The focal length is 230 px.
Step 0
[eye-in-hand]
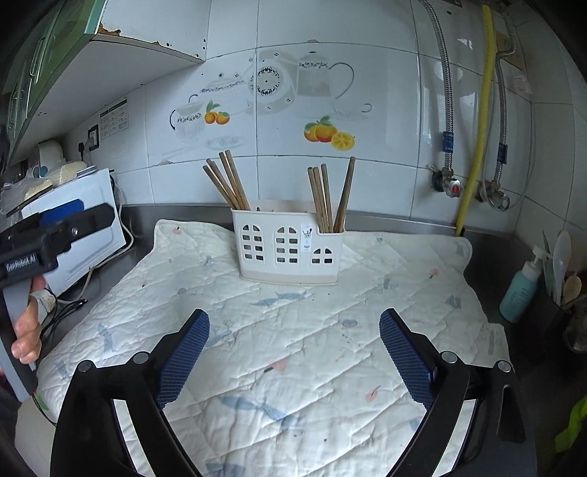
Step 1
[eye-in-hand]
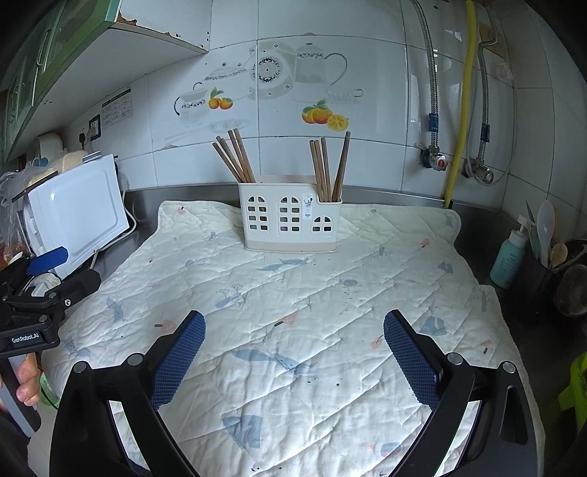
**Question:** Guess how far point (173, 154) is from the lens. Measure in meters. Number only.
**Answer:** 0.513

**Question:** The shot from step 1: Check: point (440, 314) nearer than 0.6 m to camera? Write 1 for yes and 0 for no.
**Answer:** 1

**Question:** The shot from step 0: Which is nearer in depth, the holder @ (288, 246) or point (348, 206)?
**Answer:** holder @ (288, 246)

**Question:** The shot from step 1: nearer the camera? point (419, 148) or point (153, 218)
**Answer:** point (419, 148)

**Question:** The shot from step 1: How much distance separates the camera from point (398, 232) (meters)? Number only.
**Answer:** 0.478

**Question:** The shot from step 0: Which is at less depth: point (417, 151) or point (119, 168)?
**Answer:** point (417, 151)

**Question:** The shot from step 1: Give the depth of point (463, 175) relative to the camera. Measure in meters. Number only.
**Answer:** 0.405

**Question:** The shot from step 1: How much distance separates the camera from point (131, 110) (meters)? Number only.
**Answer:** 0.450

